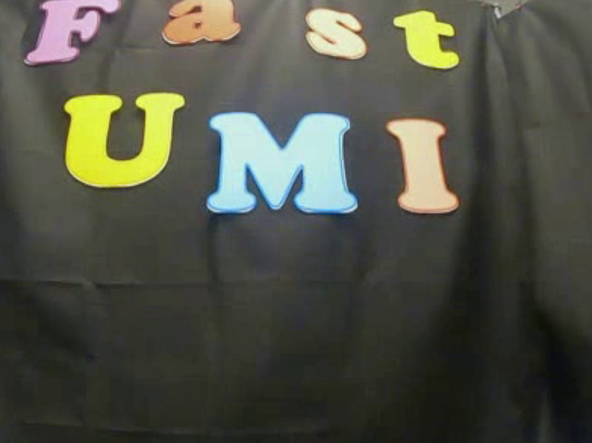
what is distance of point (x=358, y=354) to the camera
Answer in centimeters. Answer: I'd estimate 111.8 centimeters.
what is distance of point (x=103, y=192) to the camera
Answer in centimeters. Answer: I'd estimate 117.1 centimeters.
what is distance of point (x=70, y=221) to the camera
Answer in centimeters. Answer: I'd estimate 113.3 centimeters.
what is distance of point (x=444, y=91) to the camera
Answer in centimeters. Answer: I'd estimate 140.8 centimeters.
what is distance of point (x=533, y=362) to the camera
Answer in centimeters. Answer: I'd estimate 108.4 centimeters.
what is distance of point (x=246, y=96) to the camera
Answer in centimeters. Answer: I'd estimate 131.7 centimeters.
